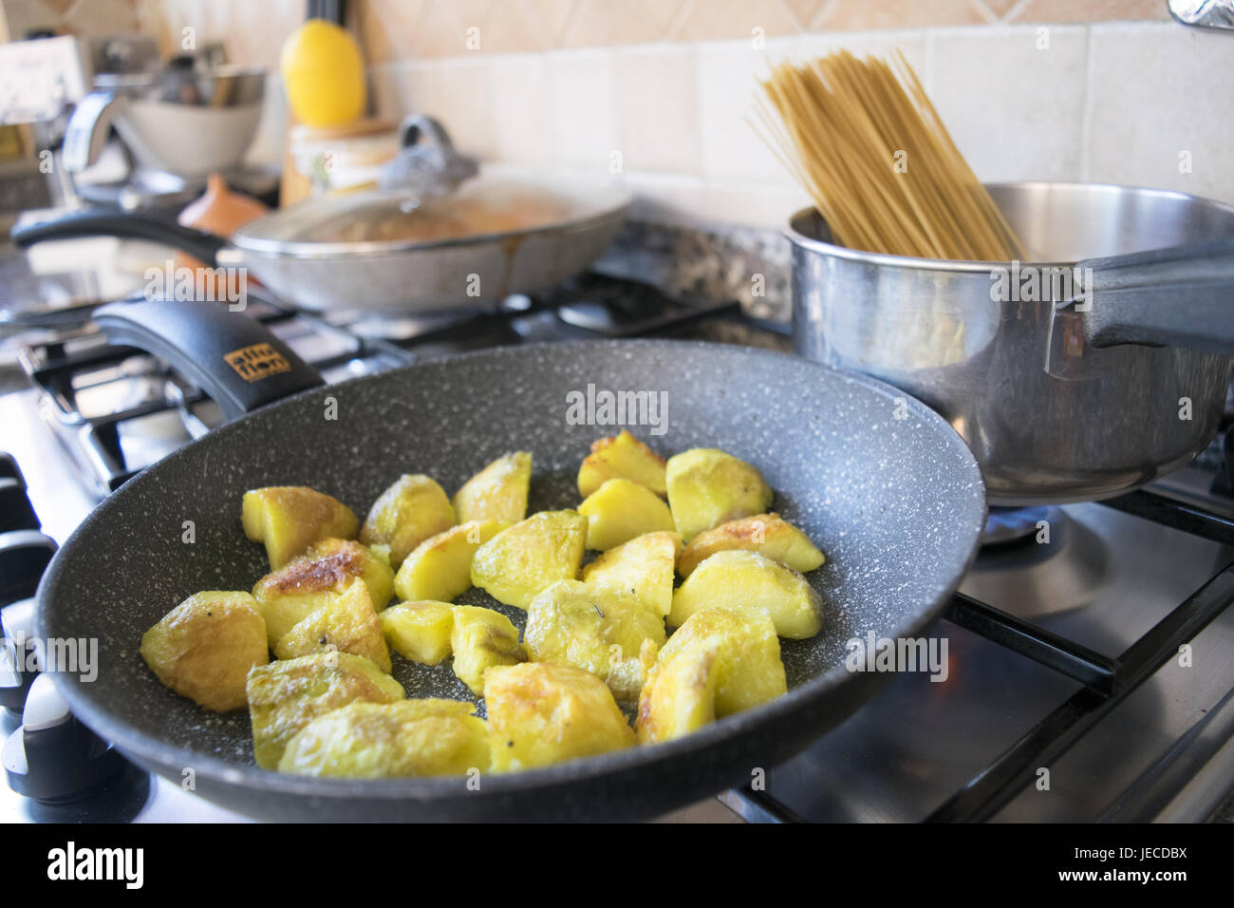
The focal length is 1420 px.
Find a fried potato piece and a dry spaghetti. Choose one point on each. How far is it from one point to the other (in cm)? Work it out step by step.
Fried potato piece: at (390, 742), depth ≈ 38.7 cm
Dry spaghetti: at (880, 160), depth ≈ 50.7 cm
Difference across the image ≈ 24.1 cm
Depth difference = 50.7 - 38.7 = 12.0 cm
Straight-line distance = sqrt(difference across the image^2 + depth difference^2) = sqrt(24.1^2 + 12.0^2) = 26.9 cm
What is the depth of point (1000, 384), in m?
0.457
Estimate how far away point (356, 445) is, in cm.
55.4
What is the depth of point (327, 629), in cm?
46.1
